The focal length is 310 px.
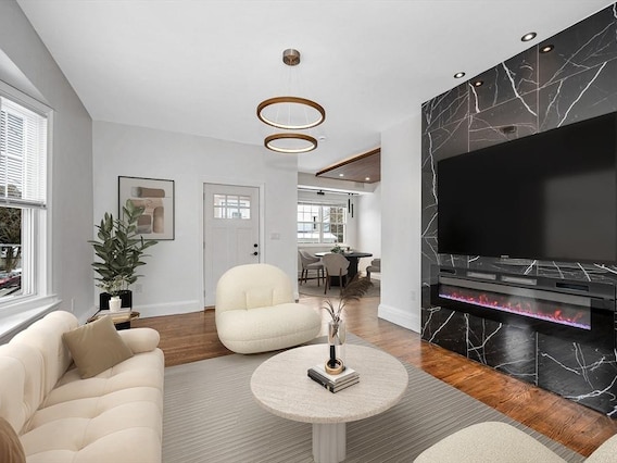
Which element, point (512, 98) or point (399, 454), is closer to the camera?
point (399, 454)

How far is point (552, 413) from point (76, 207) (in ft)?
16.0

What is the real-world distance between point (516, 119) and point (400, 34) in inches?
50.2

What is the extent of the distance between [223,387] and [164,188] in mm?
3339

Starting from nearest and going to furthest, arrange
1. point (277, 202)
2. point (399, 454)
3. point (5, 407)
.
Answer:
point (5, 407) → point (399, 454) → point (277, 202)

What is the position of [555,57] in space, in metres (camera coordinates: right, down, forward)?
(1.98, -1.40, 2.39)

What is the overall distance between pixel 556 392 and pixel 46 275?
439 centimetres

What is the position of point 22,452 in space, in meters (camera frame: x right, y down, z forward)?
(-0.87, 0.68, 0.99)

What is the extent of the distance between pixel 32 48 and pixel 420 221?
3.95 metres

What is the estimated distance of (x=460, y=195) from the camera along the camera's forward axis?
123 inches

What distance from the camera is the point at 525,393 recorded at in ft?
7.67

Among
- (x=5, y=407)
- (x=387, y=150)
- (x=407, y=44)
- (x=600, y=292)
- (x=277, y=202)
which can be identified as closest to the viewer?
(x=5, y=407)

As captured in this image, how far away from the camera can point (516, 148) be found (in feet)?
8.59

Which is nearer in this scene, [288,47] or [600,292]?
[600,292]

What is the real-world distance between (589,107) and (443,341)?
8.07 ft

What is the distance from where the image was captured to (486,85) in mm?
2950

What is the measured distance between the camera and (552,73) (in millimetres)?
2413

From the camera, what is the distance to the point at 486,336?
2844mm

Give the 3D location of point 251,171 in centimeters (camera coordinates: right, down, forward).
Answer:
(-98, -105, 543)

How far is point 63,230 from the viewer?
10.6 ft

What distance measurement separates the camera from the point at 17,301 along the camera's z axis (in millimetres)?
2539

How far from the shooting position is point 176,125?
15.1 feet

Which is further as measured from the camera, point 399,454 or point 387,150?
point 387,150
